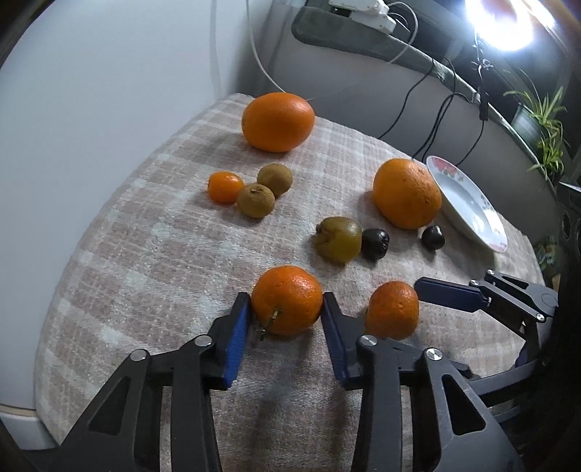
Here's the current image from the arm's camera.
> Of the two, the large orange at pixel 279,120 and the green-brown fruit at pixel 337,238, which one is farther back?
The large orange.
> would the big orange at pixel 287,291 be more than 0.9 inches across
Yes.
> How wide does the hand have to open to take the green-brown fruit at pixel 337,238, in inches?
1.3 inches.
